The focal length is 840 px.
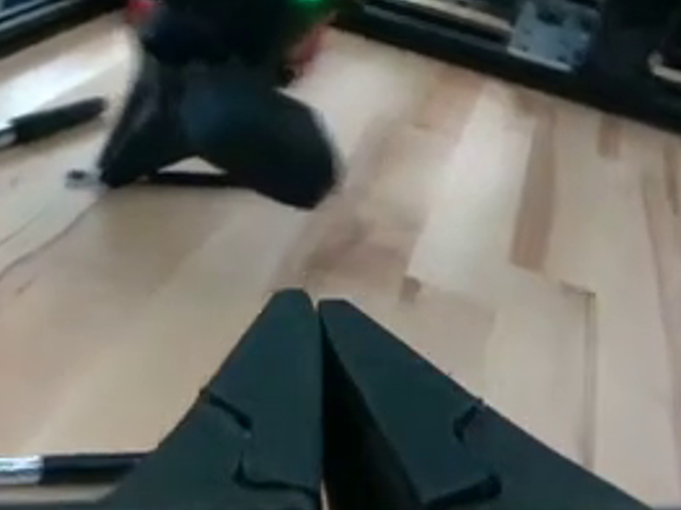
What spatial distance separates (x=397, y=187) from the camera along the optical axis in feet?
1.539

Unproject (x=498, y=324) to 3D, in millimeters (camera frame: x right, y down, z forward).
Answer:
(68, 30, 382)

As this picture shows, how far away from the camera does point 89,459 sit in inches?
10.05

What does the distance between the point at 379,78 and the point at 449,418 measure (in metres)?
0.550

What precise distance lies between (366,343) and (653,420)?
0.966 feet

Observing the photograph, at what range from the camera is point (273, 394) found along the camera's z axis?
7.7cm

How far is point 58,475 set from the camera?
0.249m

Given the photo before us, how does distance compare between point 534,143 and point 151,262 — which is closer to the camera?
point 151,262

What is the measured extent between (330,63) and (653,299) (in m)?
0.286

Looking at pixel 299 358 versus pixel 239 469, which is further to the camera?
pixel 299 358

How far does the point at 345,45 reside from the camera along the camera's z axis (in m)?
0.650

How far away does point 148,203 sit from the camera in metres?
0.392

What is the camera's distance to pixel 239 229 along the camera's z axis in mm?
393

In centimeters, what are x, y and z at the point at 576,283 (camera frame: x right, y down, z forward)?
(11.4, 1.3, 43.0)

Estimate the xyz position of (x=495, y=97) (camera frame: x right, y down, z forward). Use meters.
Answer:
(0.113, -0.118, 0.630)

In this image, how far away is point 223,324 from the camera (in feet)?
1.093

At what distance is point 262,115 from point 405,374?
23.6 centimetres

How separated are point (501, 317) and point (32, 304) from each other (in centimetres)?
20.3

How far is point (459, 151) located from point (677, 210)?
0.135 meters

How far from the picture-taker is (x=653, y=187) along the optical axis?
0.557 meters

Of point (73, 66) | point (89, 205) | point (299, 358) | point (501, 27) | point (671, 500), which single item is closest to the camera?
point (299, 358)

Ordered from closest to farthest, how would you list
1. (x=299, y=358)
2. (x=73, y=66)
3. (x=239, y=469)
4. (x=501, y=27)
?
1. (x=239, y=469)
2. (x=299, y=358)
3. (x=73, y=66)
4. (x=501, y=27)

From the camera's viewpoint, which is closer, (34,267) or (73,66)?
(34,267)
